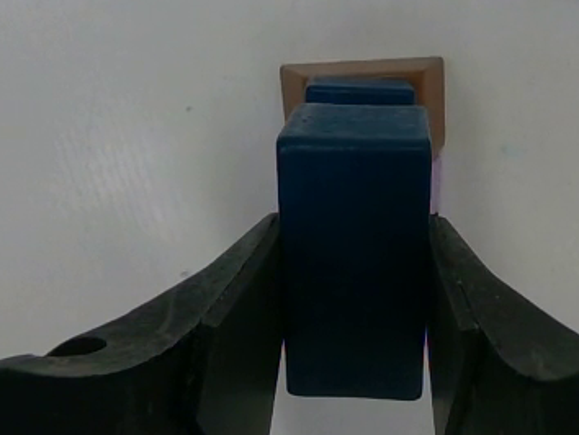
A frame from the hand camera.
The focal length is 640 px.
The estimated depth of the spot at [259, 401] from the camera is 4 inches.
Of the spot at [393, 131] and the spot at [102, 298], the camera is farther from the spot at [102, 298].
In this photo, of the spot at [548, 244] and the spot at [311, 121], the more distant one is the spot at [548, 244].
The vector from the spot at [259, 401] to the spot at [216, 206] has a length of 5 inches.
